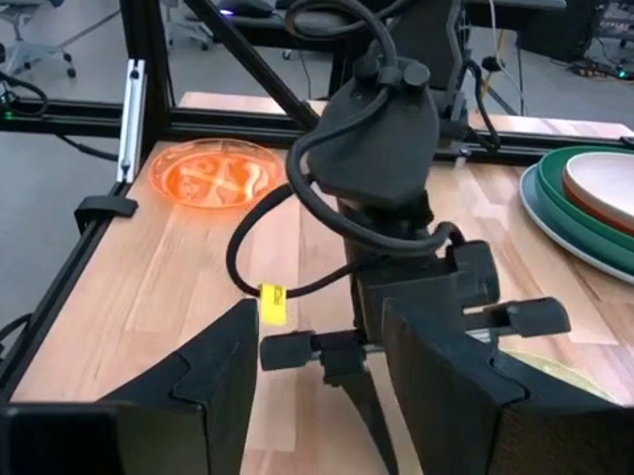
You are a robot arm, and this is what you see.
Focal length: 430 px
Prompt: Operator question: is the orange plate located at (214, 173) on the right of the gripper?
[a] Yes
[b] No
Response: b

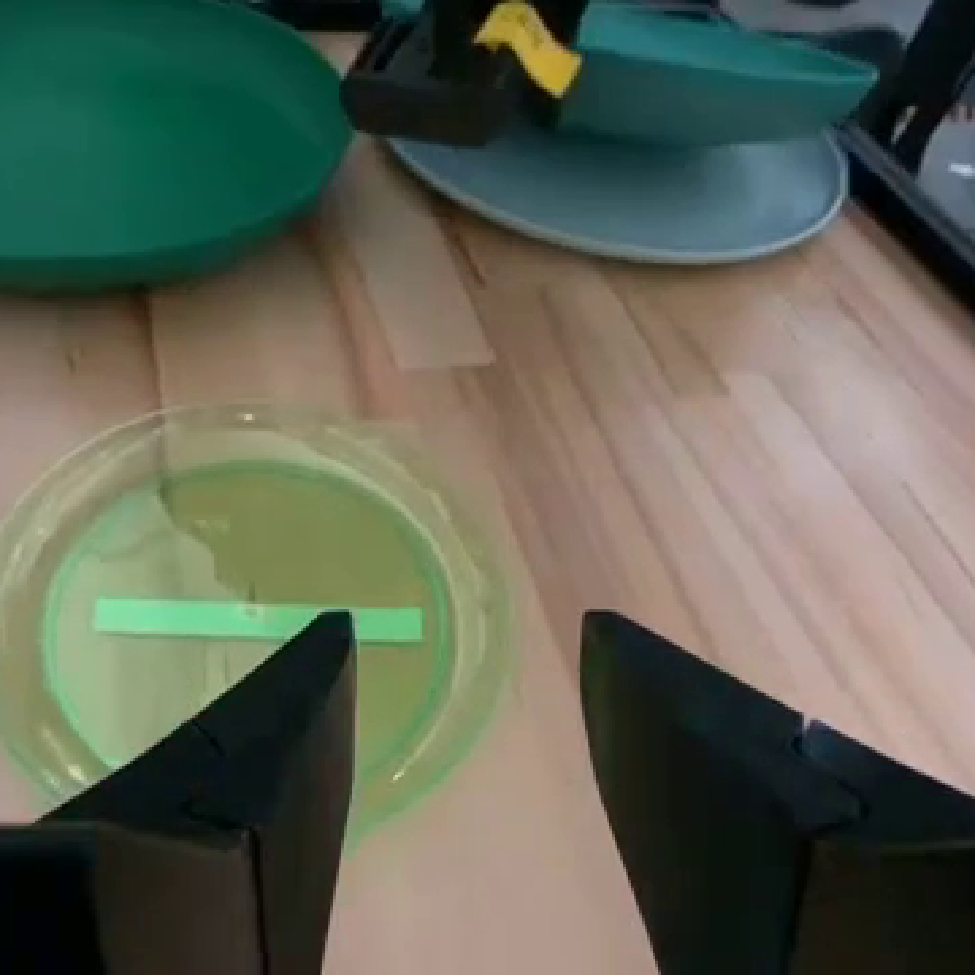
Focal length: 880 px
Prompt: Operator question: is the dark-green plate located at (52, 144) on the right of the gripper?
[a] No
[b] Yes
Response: a

